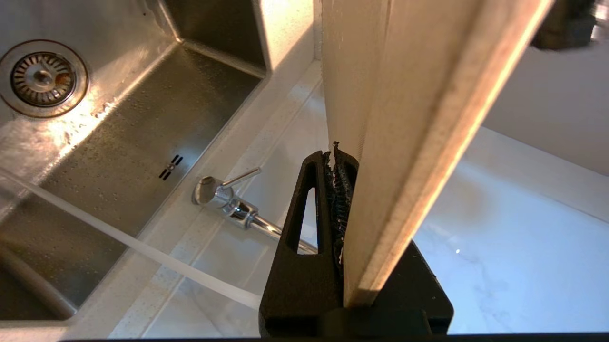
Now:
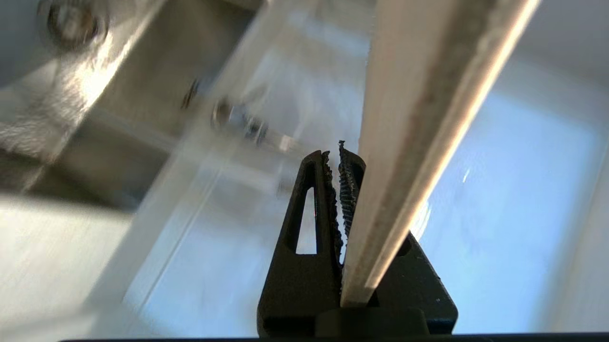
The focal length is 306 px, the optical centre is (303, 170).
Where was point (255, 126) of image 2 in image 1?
[244, 205]
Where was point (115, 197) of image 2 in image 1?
[55, 289]
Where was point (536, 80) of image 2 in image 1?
[558, 171]
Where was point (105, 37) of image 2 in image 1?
[83, 96]
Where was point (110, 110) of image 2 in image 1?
[73, 176]
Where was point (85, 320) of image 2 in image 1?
out of view
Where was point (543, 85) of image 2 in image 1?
[566, 177]
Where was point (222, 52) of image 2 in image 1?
[215, 121]
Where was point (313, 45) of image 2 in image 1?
[316, 118]
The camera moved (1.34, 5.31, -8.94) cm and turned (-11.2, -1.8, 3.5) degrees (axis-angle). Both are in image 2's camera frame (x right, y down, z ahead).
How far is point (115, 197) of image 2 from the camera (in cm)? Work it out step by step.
Match in image 1: (55, 289)
Lens distortion: small
With the camera's turn undone = (55, 289) rotated by (11.2, 1.8, -3.5) degrees = (89, 236)
Disparity in y = 236 - 197 = 39 px
Pixels from centre = 236 - 170 = 66 px
Depth = (focal length * move down - pixels from centre * move ahead) / disparity = (306 * 5.31 - 66 * (-8.94)) / 39 = (1624.86 - (-590.04)) / 39 = 2214.9 / 39 = 56.8 cm
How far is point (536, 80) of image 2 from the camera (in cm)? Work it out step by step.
Match in image 1: (558, 171)
Lens distortion: small
With the camera's turn undone = (558, 171) rotated by (11.2, 1.8, -3.5) degrees = (579, 93)
Disparity in x = 579 - 536 = 43 px
Pixels from centre = 579 - 303 = 276 px
Depth = (focal length * move right - pixels from centre * move ahead) / disparity = (306 * 1.34 - 276 * (-8.94)) / 43 = (410.04 - (-2467.44)) / 43 = 2877.48 / 43 = 66.9 cm
